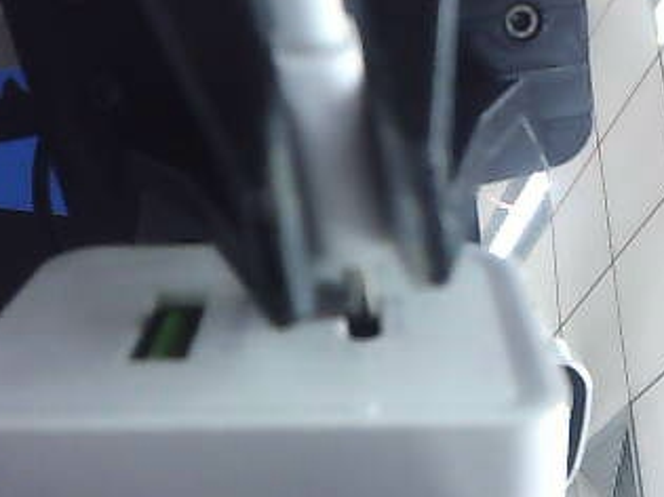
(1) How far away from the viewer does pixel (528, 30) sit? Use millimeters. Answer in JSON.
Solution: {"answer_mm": 153}
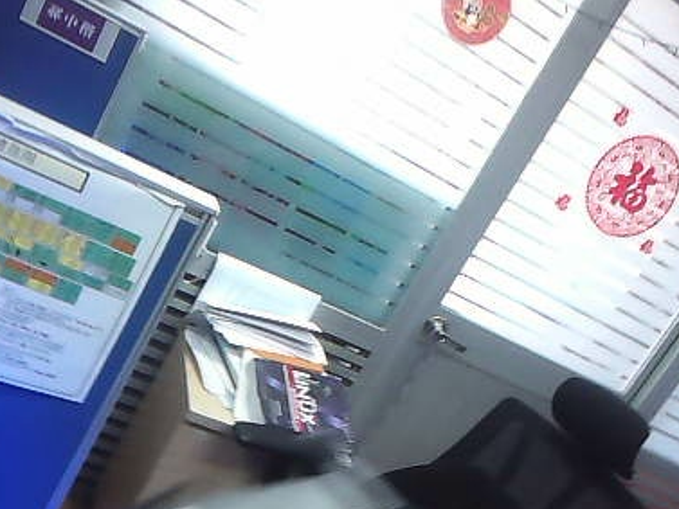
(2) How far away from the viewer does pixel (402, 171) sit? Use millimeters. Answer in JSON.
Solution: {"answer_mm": 1859}
